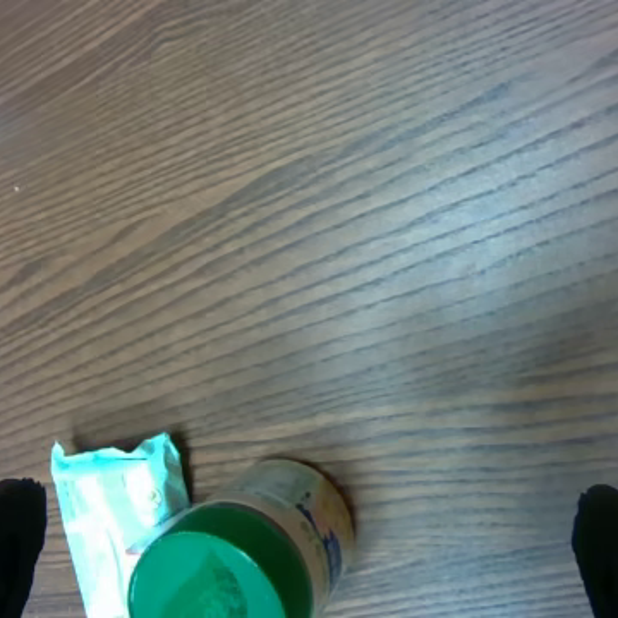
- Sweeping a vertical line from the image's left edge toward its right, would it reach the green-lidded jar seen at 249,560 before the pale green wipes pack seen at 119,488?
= no
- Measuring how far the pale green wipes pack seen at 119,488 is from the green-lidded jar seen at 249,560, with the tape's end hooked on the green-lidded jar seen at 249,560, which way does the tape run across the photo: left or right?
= left
